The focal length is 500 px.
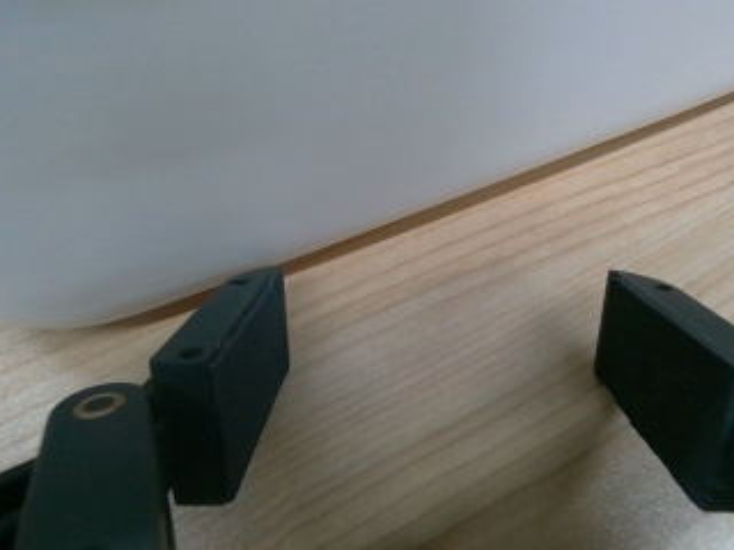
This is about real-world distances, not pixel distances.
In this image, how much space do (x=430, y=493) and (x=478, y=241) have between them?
59mm

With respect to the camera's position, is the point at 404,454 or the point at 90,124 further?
the point at 404,454

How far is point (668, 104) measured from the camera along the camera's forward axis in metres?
0.12

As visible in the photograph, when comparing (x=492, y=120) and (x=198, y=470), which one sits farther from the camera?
(x=492, y=120)

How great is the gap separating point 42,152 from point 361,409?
7.0 centimetres

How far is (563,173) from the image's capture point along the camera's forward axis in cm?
13.1

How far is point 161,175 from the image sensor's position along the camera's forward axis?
0.08 m

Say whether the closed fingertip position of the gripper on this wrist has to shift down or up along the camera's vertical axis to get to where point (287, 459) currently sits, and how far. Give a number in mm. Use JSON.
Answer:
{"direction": "down", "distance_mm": 29}

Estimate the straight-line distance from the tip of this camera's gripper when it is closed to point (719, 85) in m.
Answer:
0.09

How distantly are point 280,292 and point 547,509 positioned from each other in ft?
0.21

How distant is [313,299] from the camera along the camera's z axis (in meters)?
0.12

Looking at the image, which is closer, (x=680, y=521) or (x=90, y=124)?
(x=90, y=124)

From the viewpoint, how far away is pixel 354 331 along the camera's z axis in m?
0.11

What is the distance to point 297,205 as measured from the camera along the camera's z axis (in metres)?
0.09

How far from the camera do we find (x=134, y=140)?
0.06 meters

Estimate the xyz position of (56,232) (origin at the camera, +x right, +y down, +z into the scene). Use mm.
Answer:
(-48, -7, 79)

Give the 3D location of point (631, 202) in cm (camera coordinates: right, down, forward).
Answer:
(6.9, -1.9, 12.5)

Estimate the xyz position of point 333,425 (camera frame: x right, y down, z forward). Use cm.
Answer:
(-0.7, 3.1, 10.2)

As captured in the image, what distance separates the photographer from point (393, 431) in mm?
100

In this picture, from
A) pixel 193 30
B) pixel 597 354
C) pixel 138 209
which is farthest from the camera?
pixel 597 354

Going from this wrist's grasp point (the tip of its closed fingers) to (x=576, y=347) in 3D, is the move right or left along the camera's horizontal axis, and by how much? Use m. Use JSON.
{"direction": "right", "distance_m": 0.030}

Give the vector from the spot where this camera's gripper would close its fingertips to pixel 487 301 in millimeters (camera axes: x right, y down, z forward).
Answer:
(12, -1, 1)

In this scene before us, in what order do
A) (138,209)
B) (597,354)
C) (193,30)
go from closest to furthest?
(193,30), (138,209), (597,354)

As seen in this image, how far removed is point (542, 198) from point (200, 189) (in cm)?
8.5

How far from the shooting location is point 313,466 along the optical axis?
0.321 ft

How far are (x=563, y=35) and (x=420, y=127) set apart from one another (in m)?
0.03

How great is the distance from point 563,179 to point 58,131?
0.11 meters
